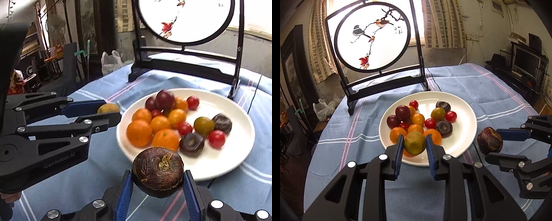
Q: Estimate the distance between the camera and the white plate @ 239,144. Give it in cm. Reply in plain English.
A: 22.1 centimetres from the camera.
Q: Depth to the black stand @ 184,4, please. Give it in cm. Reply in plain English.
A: Close to 35.8 centimetres.
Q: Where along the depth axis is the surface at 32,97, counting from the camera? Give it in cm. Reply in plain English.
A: It's 15.4 centimetres away.
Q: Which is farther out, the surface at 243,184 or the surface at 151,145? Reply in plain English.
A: I think the surface at 151,145.
